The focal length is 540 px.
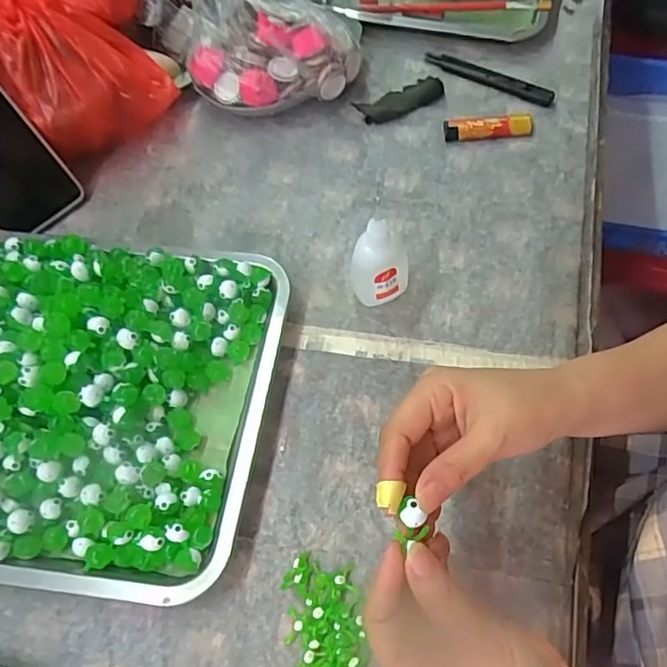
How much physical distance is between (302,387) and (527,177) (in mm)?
273

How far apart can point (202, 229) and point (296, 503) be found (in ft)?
0.833

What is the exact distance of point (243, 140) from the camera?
536mm

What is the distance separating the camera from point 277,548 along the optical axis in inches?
13.88

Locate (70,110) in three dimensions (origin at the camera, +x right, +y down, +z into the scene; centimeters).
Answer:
(-20.8, -17.5, 48.6)

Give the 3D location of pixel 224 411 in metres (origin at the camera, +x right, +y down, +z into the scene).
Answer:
(-0.078, 0.059, 0.404)

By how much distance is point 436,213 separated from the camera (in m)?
0.477

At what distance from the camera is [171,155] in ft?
1.766

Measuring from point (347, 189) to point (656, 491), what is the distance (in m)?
0.361

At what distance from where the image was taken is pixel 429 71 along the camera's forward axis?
0.559 m

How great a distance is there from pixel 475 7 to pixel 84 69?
0.372 meters

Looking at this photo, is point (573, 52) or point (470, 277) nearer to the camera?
point (470, 277)

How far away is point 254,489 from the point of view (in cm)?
37.5

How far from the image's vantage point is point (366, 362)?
0.415 m

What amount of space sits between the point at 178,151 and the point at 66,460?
0.304 meters

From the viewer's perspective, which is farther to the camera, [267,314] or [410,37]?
[410,37]

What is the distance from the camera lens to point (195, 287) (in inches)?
16.93

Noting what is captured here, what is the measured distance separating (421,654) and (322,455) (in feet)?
0.531

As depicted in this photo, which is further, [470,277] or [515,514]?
[470,277]

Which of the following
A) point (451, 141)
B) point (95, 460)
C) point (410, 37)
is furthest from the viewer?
point (410, 37)

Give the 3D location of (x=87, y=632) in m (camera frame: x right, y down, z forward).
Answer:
(-0.154, 0.189, 0.340)

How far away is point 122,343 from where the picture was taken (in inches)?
15.41

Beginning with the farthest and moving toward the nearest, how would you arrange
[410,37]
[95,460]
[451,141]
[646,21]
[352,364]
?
[646,21] → [410,37] → [451,141] → [352,364] → [95,460]
